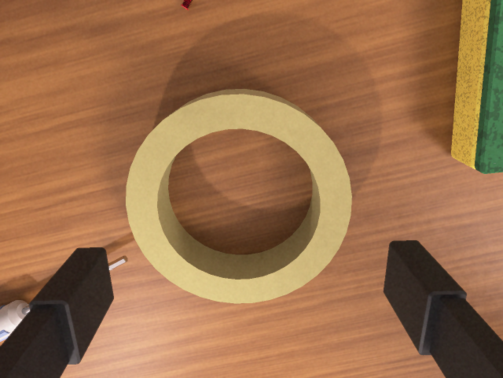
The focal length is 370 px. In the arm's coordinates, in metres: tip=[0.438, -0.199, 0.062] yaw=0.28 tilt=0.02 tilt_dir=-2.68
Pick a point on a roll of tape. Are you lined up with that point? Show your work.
Roll of tape: at (221, 267)
Spot straight below the gripper: (250, 171)
Offset right in the image ≈ -0.017 m
Offset up in the image ≈ -0.047 m
Image right, in the arm's axes = (cos(yaw), sin(yaw)) = (cos(0.28), sin(0.28)) = (0.961, 0.276)
Image up, in the arm's axes = (-sin(yaw), cos(yaw)) = (-0.276, 0.961)
Move = offset right * image right + offset up * image up = -0.017 * (0.961, 0.276) + (-0.047) * (-0.276, 0.961) = (-0.003, -0.050) m
Goal = tip + move = (0.438, -0.199) + (-0.003, -0.050) = (0.435, -0.249) m
Distance to move = sqrt((-0.003)^2 + (-0.050)^2) = 0.050 m
Lined up (within 0.02 m)? 0.050 >= 0.02, so no
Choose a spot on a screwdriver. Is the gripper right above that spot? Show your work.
Screwdriver: at (21, 308)
Spot straight below the gripper: (250, 171)
Offset right in the image ≈ -0.131 m
Offset up in the image ≈ -0.077 m
Image right, in the arm's axes = (cos(yaw), sin(yaw)) = (cos(0.28), sin(0.28)) = (0.961, 0.276)
Image up, in the arm's axes = (-sin(yaw), cos(yaw)) = (-0.276, 0.961)
Move = offset right * image right + offset up * image up = -0.131 * (0.961, 0.276) + (-0.077) * (-0.276, 0.961) = (-0.105, -0.110) m
Goal = tip + move = (0.438, -0.199) + (-0.105, -0.110) = (0.333, -0.309) m
Distance to move = sqrt((-0.105)^2 + (-0.110)^2) = 0.152 m
Lined up (within 0.02 m)? 0.152 >= 0.02, so no
